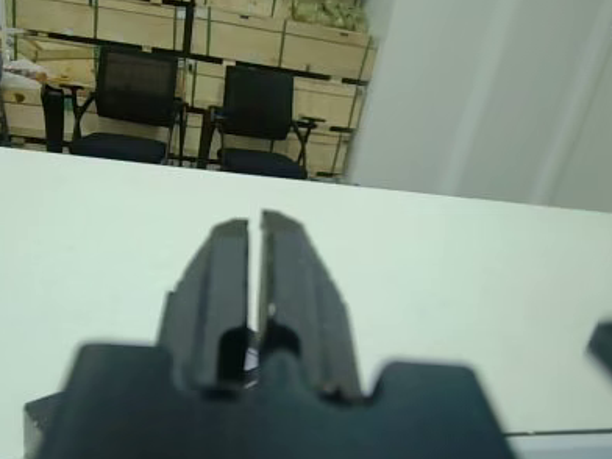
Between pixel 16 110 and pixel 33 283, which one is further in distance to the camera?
pixel 16 110

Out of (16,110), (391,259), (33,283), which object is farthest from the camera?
(16,110)

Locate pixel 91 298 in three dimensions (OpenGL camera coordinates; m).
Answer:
(-0.142, -0.046, -0.288)

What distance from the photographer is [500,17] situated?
3107mm

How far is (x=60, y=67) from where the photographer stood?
121.27 inches

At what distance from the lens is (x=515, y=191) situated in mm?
3472

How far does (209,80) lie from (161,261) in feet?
10.499

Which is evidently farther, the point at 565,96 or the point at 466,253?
the point at 565,96

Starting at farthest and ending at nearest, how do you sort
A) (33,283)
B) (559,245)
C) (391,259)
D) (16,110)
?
(16,110) → (559,245) → (391,259) → (33,283)

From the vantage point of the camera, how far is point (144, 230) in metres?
0.419

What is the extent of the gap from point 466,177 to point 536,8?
3.513ft

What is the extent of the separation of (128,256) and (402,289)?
234mm

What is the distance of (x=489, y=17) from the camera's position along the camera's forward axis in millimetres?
3106

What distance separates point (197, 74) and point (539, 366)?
332.5 cm

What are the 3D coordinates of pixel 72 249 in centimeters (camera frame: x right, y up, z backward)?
(-18.6, -1.5, -34.8)

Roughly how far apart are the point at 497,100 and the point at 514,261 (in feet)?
9.962

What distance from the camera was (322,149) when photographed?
3.604 m

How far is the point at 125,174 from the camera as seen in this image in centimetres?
58.4

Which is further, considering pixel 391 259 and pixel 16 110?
pixel 16 110

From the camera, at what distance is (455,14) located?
309.9 centimetres

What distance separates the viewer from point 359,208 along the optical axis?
636 mm

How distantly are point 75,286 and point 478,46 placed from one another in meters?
3.333

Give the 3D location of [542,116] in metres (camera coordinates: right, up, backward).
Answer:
(1.538, 0.733, -3.299)
